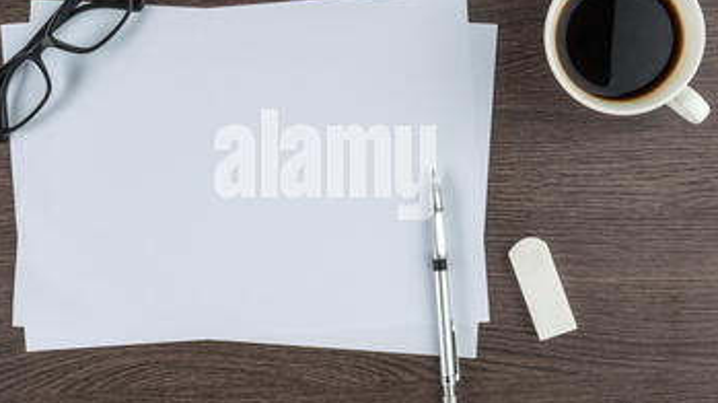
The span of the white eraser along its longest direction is 6.3 cm.
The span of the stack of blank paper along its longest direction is 30.2 cm.
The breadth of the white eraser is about 2.5 cm.
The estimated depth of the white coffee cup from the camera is 51.3 cm.
